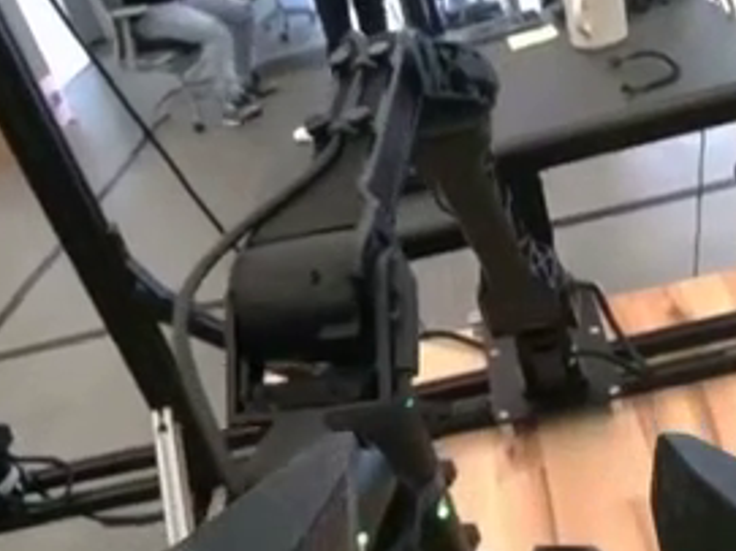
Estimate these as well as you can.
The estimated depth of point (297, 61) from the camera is 543 centimetres.
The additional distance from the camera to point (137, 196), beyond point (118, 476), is 347 centimetres.
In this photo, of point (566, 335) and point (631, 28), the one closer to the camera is point (566, 335).
